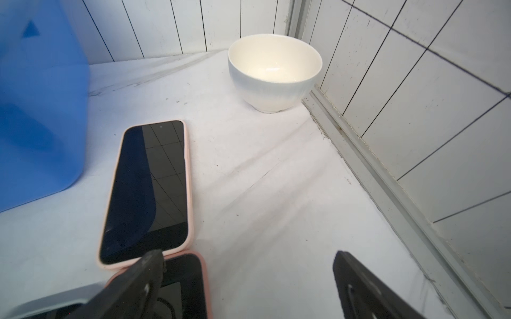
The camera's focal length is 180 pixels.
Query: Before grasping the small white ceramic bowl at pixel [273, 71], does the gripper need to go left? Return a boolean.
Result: False
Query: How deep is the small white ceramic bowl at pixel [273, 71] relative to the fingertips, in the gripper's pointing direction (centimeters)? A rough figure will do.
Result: 28
